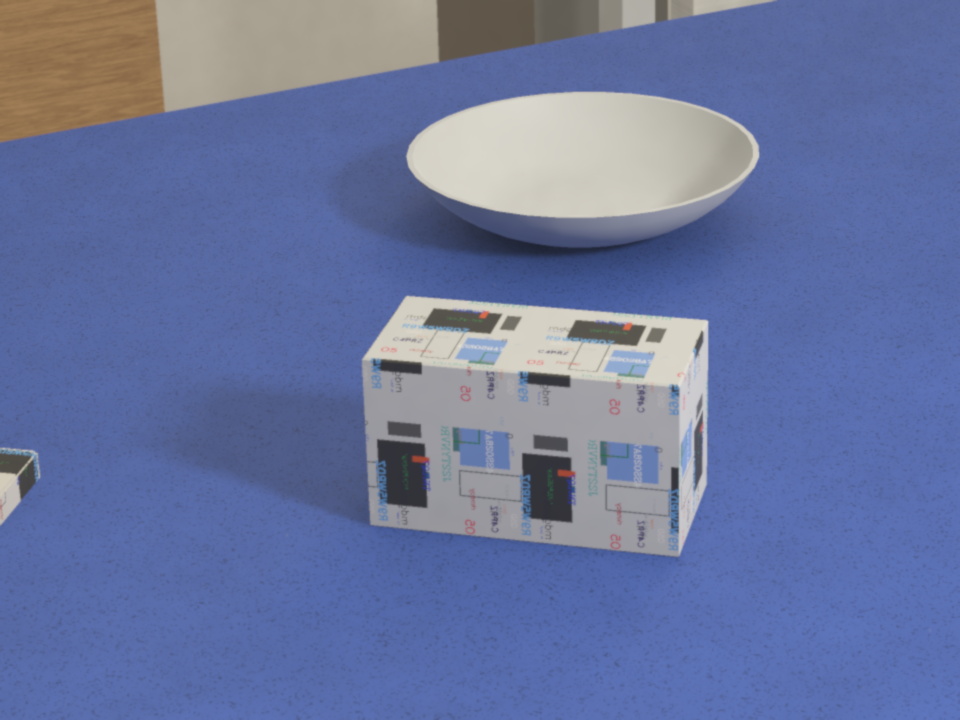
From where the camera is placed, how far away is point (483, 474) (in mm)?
1047

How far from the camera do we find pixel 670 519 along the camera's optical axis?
103.4 centimetres

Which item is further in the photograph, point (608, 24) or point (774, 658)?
point (608, 24)

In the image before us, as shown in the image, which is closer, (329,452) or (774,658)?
(774,658)

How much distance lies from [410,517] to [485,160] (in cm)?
38.3

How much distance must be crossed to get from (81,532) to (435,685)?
0.630 feet

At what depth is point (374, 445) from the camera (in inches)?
41.51

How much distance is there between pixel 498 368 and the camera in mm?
1026

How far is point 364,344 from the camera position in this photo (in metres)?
1.23

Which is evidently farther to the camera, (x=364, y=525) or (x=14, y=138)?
(x=14, y=138)

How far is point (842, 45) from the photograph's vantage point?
1608 mm

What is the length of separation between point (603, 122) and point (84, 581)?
19.76 inches

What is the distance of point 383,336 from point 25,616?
0.18 m

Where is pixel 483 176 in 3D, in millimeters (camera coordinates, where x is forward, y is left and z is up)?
(1396, -2, 98)

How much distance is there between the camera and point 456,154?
139.7cm

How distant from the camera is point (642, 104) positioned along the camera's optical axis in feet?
4.68

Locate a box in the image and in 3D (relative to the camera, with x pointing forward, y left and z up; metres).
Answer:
[537, 424], at (1.031, -0.023, -0.025)

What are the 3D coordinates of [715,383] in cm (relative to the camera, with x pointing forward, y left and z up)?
(118.4, -10.7, -1.1)
